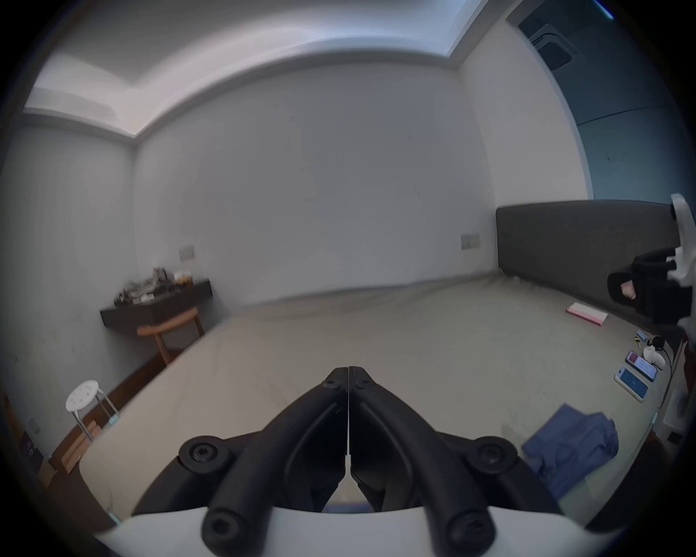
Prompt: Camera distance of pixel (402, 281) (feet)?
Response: 5

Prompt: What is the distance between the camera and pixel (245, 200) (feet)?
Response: 4

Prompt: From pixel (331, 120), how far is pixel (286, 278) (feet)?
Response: 4

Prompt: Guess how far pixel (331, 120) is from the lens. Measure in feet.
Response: 4

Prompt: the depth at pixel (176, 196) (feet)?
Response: 4

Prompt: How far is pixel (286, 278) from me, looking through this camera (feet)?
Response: 5

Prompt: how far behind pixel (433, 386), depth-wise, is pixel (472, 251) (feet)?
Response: 3

